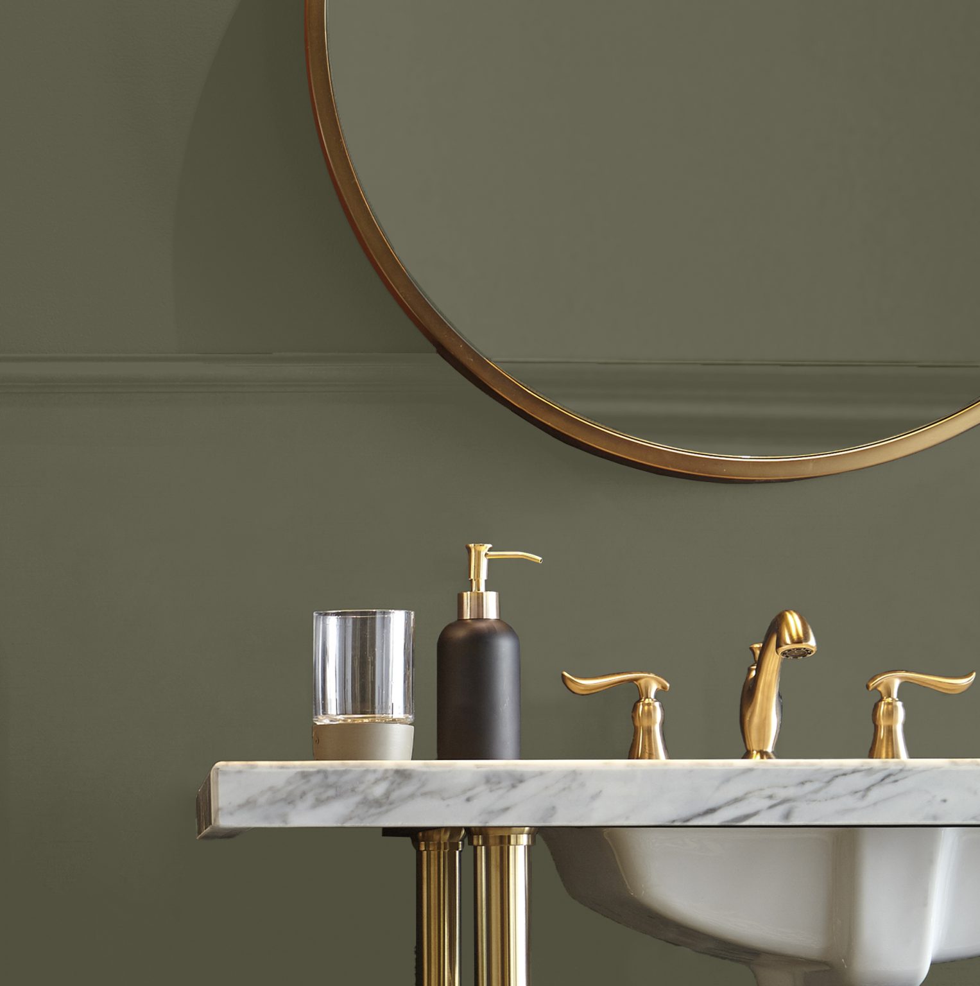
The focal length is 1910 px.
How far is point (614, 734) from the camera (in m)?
1.80
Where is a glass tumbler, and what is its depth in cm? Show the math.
Location: (364, 684)
Opposite edges: (362, 759), (364, 610)
Size in pixels = sqrt((364 - 362)^2 + (759 - 610)^2) = 149 px
True size: about 12.3 cm
Distance = focal length * true size / size in pixels = 1910 * 12.3 / 149 = 157.7 cm
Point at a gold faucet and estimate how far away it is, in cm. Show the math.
Location: (766, 682)
Opposite edges: (748, 759), (792, 610)
Size in pixels = sqrt((792 - 748)^2 + (759 - 610)^2) = 155 px
True size: about 13.6 cm
Distance = focal length * true size / size in pixels = 1910 * 13.6 / 155 = 167.6 cm
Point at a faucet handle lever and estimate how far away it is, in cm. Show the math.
Location: (641, 708)
Opposite edges: (567, 671), (667, 758)
Size in pixels = sqrt((667 - 567)^2 + (758 - 671)^2) = 133 px
True size: about 11.6 cm
Distance = focal length * true size / size in pixels = 1910 * 11.6 / 133 = 166.6 cm
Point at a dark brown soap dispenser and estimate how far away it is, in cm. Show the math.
Location: (479, 673)
Opposite edges: (475, 759), (485, 544)
Size in pixels = sqrt((485 - 475)^2 + (759 - 544)^2) = 215 px
True size: about 18.0 cm
Distance = focal length * true size / size in pixels = 1910 * 18.0 / 215 = 159.9 cm
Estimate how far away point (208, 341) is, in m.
1.85
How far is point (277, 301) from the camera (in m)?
1.85
